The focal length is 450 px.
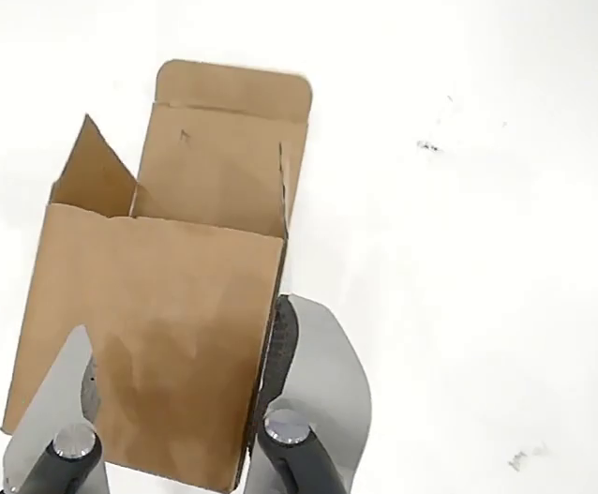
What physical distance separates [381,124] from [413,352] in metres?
0.116

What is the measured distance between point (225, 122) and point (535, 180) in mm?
159

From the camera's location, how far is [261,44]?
251mm

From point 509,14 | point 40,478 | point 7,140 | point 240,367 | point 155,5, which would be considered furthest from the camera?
point 509,14

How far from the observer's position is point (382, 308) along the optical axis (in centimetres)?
23.2

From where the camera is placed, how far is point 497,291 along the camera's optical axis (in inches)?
9.53

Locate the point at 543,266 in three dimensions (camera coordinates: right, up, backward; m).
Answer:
(0.118, -0.011, -0.248)

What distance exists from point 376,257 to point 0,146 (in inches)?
7.97

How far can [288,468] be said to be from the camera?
3.00 inches

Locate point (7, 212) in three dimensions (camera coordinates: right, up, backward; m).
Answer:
(-0.151, 0.020, -0.213)

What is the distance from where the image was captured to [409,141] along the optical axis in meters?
0.251

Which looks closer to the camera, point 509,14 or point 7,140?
point 7,140

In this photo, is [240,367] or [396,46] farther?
[396,46]

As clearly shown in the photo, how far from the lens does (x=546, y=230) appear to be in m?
0.252

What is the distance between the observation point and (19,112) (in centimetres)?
22.4

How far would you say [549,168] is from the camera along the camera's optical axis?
25.9cm

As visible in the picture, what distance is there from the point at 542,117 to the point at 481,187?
5.0cm
